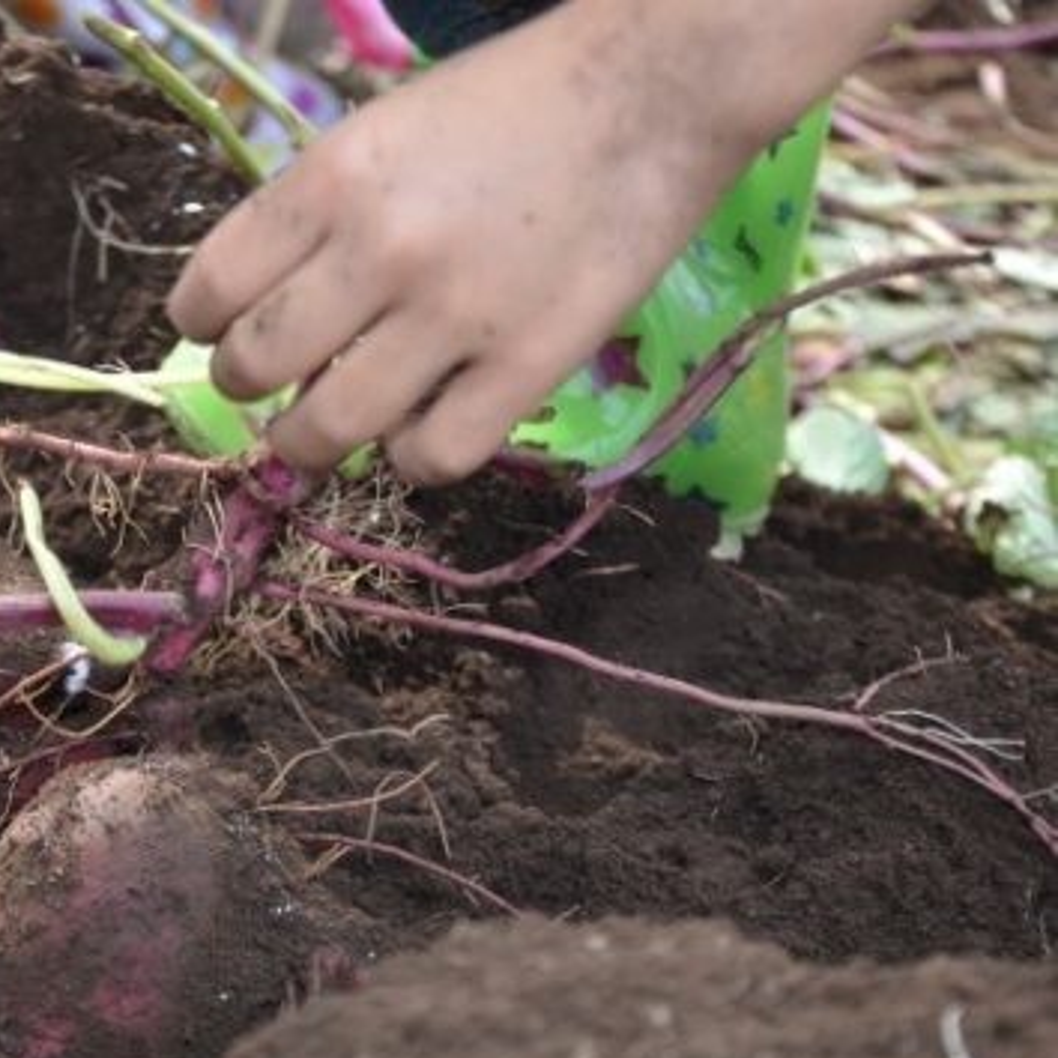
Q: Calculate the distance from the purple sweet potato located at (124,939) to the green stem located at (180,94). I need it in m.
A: Around 0.325 m.
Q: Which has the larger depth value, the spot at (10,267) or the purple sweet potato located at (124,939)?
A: The spot at (10,267).
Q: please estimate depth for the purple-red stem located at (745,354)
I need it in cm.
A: Around 127.9 cm.
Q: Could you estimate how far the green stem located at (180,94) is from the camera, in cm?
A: Around 124.7 cm.
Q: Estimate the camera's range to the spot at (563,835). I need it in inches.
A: Around 48.2 in.
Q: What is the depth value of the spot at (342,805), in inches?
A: Around 47.0 in.
